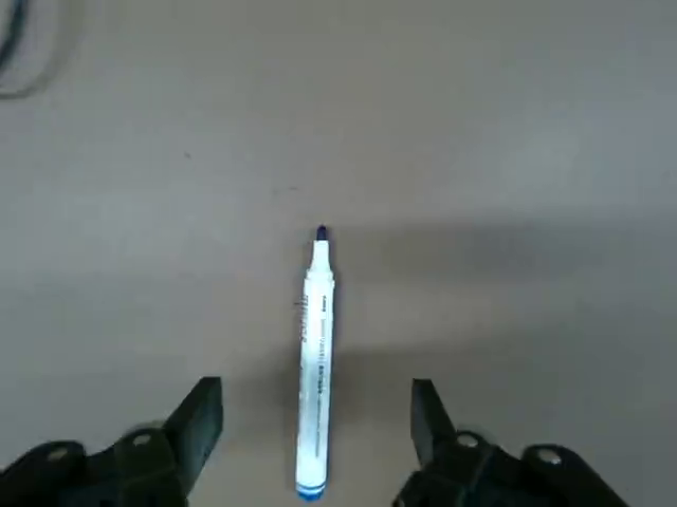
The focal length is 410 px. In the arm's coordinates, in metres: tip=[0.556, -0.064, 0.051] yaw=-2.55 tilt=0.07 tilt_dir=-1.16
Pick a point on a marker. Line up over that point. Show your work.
Marker: pixel (318, 287)
Spot straight below the gripper: (323, 358)
Error right in the image: about -0.002 m
Error up in the image: about 0.034 m
Image right, in the arm's axes = (cos(yaw), sin(yaw)) = (cos(-2.55), sin(-2.55)) = (-0.830, -0.558)
Image up, in the arm's axes = (-sin(yaw), cos(yaw)) = (0.558, -0.830)
Move = error right * image right + error up * image up = -0.002 * (-0.830, -0.558) + 0.034 * (0.558, -0.830) = (0.021, -0.027) m
Goal = tip + move = (0.556, -0.064) + (0.021, -0.027) = (0.577, -0.091) m
Distance to move = sqrt(0.021^2 + (-0.027)^2) = 0.034 m
Lined up to begin with (within 0.02 m)? 0.034 >= 0.02, so no
